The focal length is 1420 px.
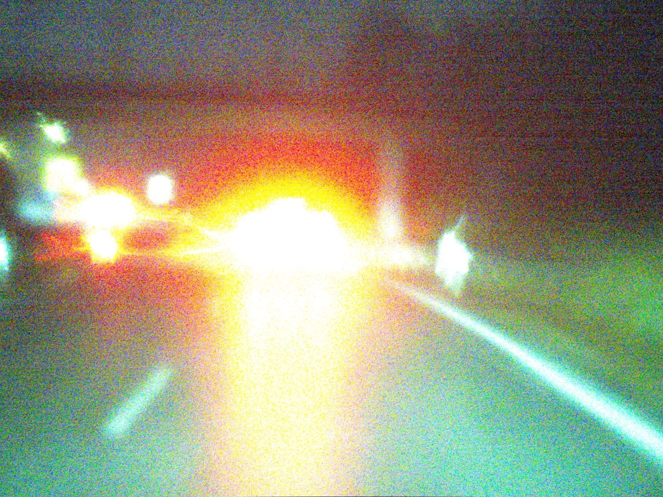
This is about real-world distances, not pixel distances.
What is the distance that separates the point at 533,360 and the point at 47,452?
718 cm

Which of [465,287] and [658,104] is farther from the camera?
[658,104]

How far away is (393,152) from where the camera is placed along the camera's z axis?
196ft

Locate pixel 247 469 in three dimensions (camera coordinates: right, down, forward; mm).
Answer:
(-518, 1350, 8721)

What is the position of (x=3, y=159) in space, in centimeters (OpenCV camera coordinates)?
(-1115, -300, 4844)

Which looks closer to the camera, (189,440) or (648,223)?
(189,440)

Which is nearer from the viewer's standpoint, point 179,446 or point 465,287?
point 179,446

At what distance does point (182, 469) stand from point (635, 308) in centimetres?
1567

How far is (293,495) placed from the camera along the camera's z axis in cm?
792

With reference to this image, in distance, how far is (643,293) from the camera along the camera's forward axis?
23825mm

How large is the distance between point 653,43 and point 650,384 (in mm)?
20757

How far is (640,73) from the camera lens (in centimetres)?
3497

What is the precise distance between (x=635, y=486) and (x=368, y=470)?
5.31 feet

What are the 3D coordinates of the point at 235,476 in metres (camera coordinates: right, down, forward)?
(-0.57, 1.35, 8.47)

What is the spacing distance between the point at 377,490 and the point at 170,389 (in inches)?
193

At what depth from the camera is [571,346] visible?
55.1 ft

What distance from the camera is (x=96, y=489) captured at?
8158 mm

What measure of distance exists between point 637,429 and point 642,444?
0.50 metres

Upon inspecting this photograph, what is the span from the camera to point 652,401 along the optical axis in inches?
487

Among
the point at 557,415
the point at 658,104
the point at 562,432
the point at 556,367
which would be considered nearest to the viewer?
the point at 562,432

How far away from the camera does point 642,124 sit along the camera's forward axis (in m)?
33.4

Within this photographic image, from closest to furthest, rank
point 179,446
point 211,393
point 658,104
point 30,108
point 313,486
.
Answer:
point 313,486
point 179,446
point 211,393
point 658,104
point 30,108

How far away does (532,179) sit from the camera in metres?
47.1
